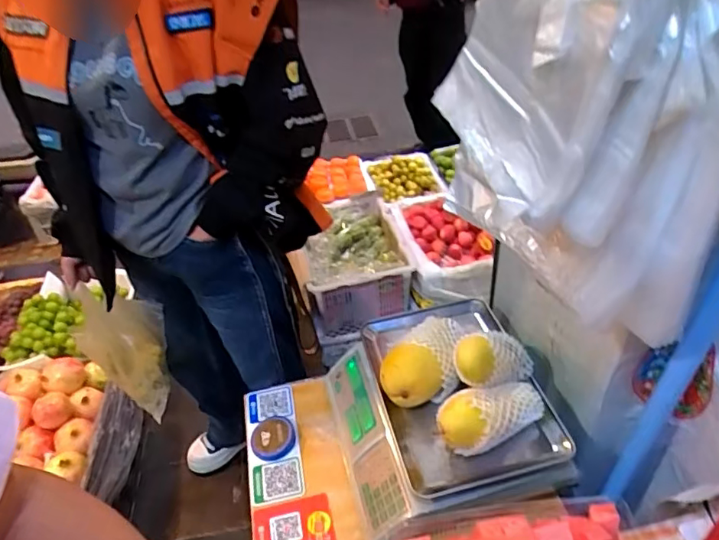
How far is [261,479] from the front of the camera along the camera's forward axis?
902mm

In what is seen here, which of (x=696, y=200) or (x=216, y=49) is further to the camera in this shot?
(x=216, y=49)

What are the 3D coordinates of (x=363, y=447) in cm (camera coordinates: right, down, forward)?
(0.7, 29.2, 86.9)

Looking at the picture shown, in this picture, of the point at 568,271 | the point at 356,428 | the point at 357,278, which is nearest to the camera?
the point at 568,271

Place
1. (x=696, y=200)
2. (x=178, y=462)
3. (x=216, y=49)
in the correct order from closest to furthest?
(x=696, y=200) → (x=216, y=49) → (x=178, y=462)

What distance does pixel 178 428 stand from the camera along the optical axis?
5.576 ft

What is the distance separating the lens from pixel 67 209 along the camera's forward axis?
0.923 metres

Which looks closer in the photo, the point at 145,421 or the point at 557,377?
the point at 557,377

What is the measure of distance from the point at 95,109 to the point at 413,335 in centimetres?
59.8

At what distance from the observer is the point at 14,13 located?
0.800 meters

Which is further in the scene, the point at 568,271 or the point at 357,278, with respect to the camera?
the point at 357,278

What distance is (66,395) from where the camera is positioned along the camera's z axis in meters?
1.442

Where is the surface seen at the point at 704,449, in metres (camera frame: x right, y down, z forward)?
(0.472, 0.245, 0.727)

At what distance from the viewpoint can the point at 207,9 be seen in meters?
0.755

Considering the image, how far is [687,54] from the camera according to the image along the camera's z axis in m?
0.423

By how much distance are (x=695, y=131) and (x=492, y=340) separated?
16.08 inches

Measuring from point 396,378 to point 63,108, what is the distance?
0.665 metres

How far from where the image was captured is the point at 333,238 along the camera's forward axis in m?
1.626

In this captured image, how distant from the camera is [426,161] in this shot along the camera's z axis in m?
2.147

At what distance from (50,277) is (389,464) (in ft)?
5.355

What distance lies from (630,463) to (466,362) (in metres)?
0.330

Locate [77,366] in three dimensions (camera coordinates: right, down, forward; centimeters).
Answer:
(-80.0, 27.5, 149.3)

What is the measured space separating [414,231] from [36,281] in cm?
148.8
